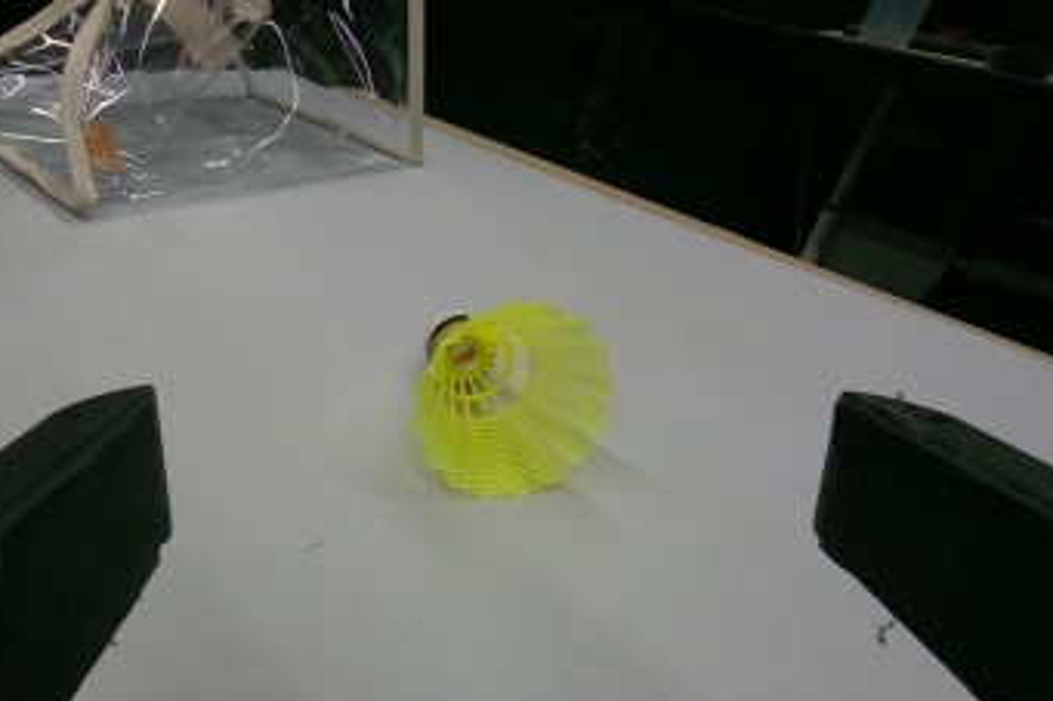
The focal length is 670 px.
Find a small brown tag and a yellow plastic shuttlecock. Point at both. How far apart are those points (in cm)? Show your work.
Small brown tag: at (97, 131), depth ~ 36.2 cm
Yellow plastic shuttlecock: at (514, 390), depth ~ 25.9 cm
Difference in the image plane ~ 25.4 cm
Depth difference = 36.2 - 25.9 = 10.3 cm
Distance = sqrt(difference in the image plane**2 + depth difference**2) = sqrt(25.4**2 + 10.3**2) = 27.4 cm
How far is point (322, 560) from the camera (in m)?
0.19
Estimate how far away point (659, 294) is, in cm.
36.7
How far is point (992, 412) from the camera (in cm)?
31.4
